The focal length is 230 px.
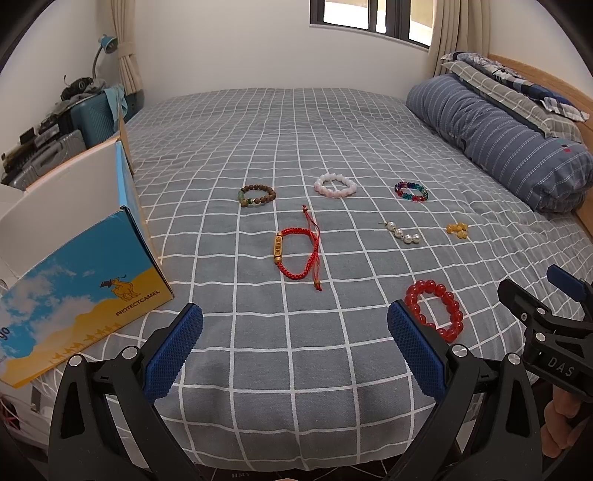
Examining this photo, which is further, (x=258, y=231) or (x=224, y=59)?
(x=224, y=59)

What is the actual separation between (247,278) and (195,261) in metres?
0.07

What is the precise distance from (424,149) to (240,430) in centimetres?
78.1

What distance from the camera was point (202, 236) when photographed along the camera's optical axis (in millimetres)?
267

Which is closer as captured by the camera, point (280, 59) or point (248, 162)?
point (248, 162)

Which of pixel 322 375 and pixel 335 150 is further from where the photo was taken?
pixel 335 150

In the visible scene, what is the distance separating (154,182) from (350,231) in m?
0.37

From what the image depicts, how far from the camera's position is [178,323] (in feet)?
0.28

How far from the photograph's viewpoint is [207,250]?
0.25 meters

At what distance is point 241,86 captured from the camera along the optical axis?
0.98 meters

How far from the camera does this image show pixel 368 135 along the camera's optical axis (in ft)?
2.07

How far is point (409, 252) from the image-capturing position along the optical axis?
261 millimetres

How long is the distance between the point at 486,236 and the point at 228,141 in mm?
624

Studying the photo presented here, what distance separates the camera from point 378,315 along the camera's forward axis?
19.8 cm

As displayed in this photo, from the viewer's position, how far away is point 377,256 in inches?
10.00

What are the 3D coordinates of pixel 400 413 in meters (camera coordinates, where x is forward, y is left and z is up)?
(0.129, -0.083, -0.135)

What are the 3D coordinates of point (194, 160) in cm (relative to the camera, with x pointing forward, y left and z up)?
(45.2, 22.4, 18.6)
